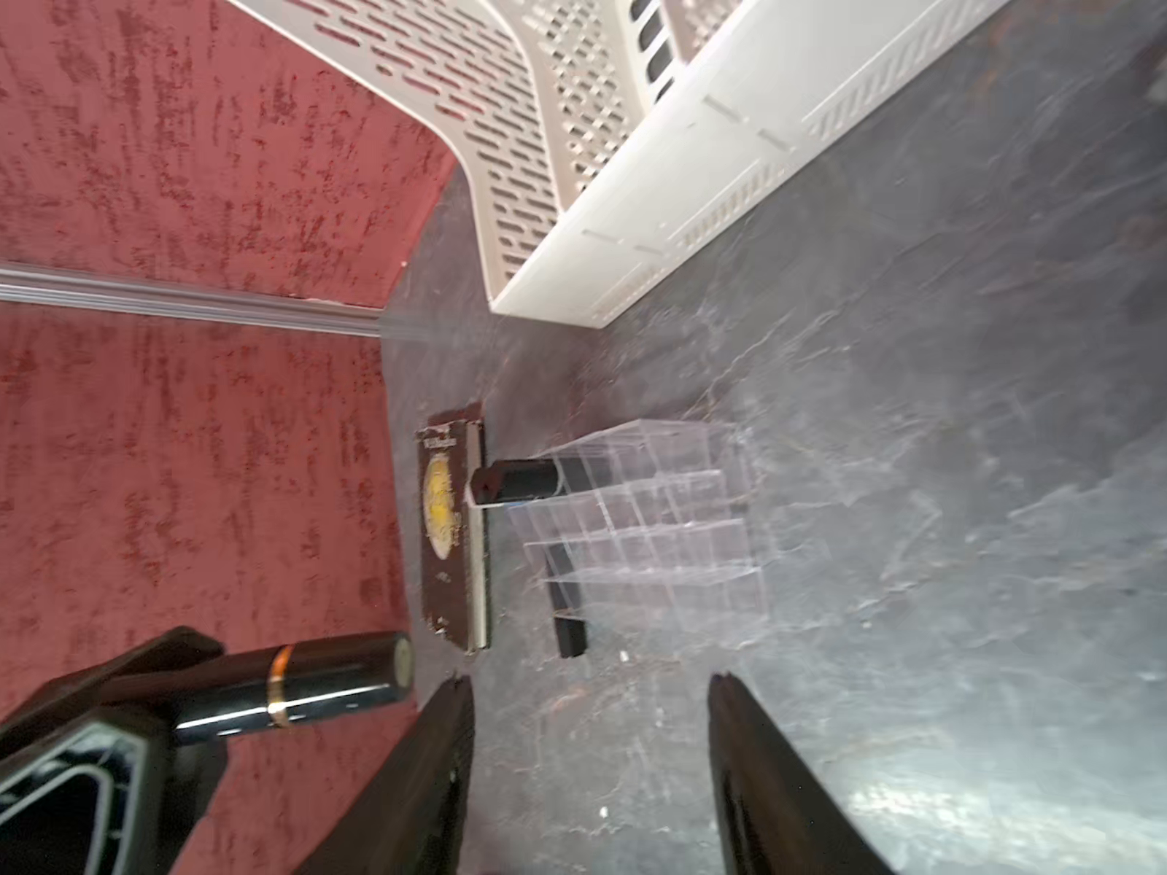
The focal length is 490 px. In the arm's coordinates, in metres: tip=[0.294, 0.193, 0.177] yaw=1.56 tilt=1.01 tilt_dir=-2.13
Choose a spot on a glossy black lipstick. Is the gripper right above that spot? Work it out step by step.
Glossy black lipstick: at (316, 685)
Going straight down, the gripper lands at: (928, 566)
Gap right in the picture ≈ -0.069 m
Gap up in the picture ≈ -0.014 m
Picture right, in the arm's axes = (cos(yaw), sin(yaw)) = (cos(1.56), sin(1.56)) = (0.011, 1.000)
Picture up, in the arm's axes = (-sin(yaw), cos(yaw)) = (-1.000, 0.011)
Move = gap right × picture right + gap up × picture up = -0.069 × (0.011, 1.000) + (-0.014) × (-1.000, 0.011) = (0.013, -0.069) m
Target = tip + move = (0.294, 0.193) + (0.013, -0.069) = (0.307, 0.124) m
Distance to move = √(0.013² + (-0.069)²) = 0.070 m
Lined up (within 0.02 m)? 0.070 ≥ 0.02, so no
